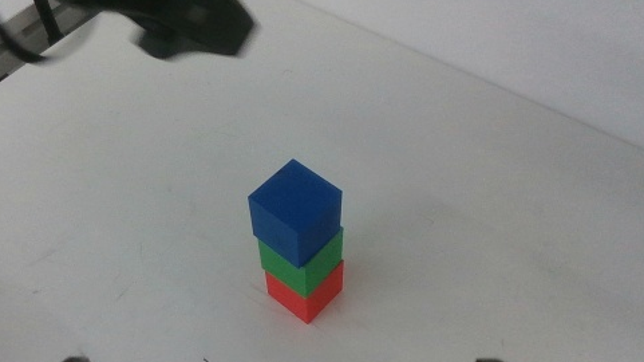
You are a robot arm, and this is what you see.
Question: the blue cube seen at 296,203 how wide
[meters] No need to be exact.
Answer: around 0.07m

